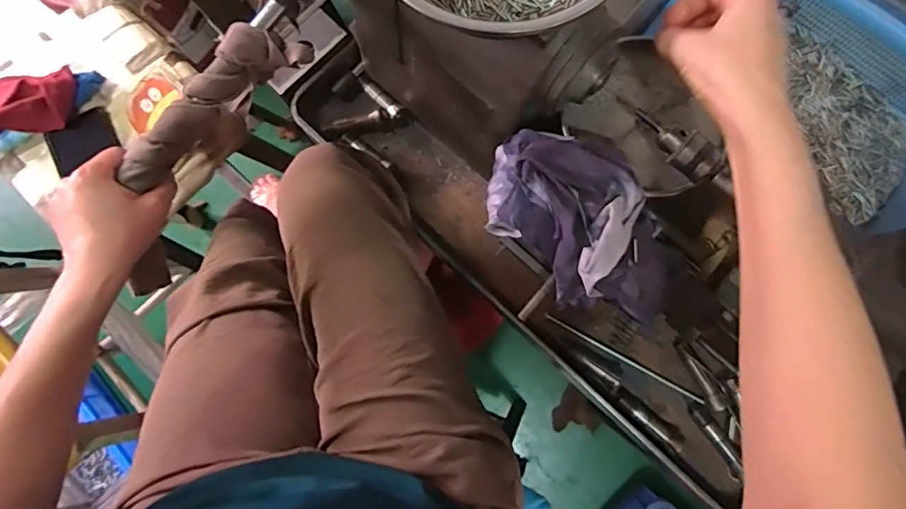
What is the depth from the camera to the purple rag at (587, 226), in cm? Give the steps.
Edge pixels: (502, 144), (665, 313)
Real size parallel to the image plane ≈ 18.2 cm
Size in pixels = sqrt((665 - 502)^2 + (313 - 144)^2) = 235 px
Focal length ≈ 530 px
Depth = focal length * real size / size in pixels = 530 * 18.2 / 235 = 41.0 cm
